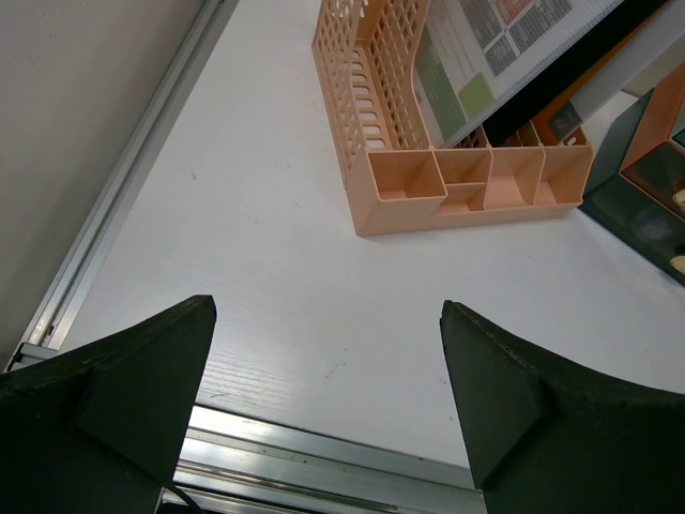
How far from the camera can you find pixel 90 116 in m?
0.443

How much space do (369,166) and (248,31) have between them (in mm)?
323

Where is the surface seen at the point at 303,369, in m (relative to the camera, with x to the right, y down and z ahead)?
(-0.041, 0.115, 0.444)

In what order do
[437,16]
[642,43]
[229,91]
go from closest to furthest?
[642,43]
[437,16]
[229,91]

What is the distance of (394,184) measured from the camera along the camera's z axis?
0.522 metres

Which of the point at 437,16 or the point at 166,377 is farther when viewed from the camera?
the point at 437,16

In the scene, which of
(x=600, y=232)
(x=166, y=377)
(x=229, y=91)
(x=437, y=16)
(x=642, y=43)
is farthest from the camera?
(x=600, y=232)

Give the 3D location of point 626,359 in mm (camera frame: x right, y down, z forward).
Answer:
(372, 129, 545)

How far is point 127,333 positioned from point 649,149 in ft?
2.039

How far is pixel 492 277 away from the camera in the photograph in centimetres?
54.4

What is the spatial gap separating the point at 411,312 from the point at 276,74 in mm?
378

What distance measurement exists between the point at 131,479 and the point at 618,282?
0.665m

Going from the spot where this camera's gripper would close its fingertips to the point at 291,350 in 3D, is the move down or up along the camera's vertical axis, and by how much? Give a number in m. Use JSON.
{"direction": "down", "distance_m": 0.079}

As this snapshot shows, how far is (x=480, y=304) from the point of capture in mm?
524

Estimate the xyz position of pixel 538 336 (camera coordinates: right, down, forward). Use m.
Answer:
(0.247, 0.095, 0.527)

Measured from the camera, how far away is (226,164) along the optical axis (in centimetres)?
51.7

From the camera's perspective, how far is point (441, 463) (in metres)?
0.443

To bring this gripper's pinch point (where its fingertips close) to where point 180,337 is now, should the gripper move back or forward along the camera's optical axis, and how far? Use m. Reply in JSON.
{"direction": "back", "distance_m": 0.029}

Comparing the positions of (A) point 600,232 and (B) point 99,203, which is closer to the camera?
(B) point 99,203

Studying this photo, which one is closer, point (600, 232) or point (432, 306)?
point (432, 306)

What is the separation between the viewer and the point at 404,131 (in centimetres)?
55.2

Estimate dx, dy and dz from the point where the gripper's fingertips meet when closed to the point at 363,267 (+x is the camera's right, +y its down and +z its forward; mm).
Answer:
(31, -9, 357)

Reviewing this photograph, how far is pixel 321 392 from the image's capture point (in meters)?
0.439

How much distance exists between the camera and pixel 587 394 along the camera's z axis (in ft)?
0.215

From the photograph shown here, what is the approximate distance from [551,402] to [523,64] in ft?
1.446

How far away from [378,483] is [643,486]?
0.421 m

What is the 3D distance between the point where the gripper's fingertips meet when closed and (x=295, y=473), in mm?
326
